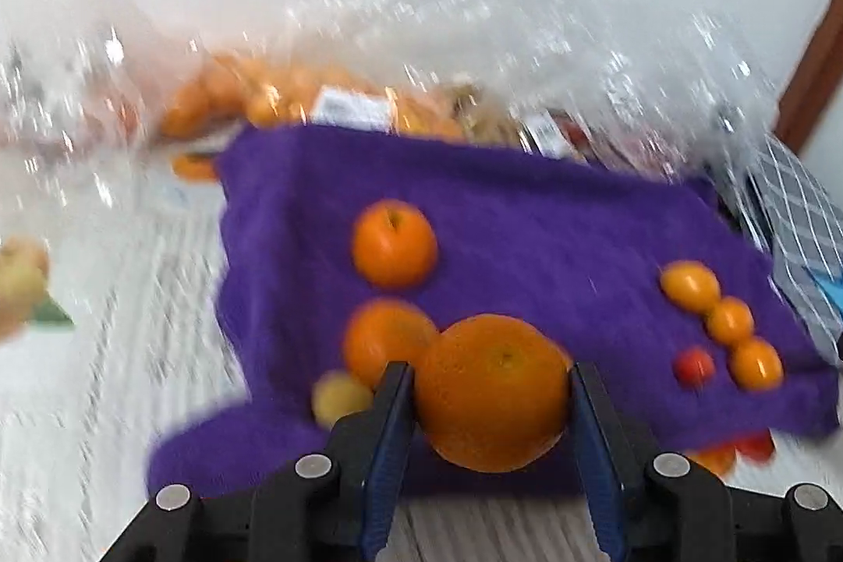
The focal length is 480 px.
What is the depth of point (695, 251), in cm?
34.6
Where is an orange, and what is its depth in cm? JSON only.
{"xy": [491, 381], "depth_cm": 10.4}
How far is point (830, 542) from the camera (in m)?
0.051
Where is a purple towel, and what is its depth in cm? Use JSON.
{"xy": [565, 248], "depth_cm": 31.5}
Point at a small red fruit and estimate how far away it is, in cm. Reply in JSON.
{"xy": [695, 367], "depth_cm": 24.2}
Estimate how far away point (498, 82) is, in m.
0.384
